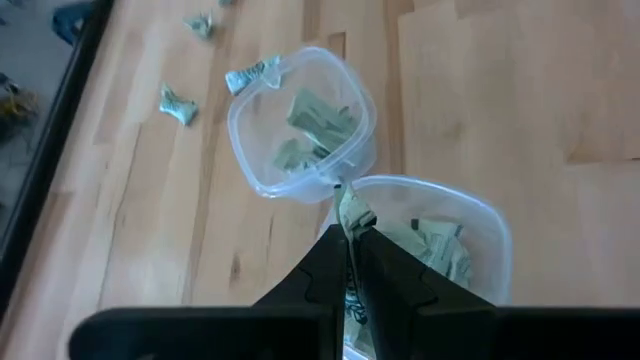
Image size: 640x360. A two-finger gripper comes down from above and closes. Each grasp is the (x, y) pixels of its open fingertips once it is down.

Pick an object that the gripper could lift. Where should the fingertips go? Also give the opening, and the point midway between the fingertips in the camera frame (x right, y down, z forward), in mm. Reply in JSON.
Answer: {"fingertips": [[167, 124], [189, 91]], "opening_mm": 40, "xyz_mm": [-145, -75, 323]}

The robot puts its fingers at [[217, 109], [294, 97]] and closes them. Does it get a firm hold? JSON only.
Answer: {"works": false, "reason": "slips"}

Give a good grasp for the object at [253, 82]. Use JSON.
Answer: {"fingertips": [[222, 88], [298, 76]]}

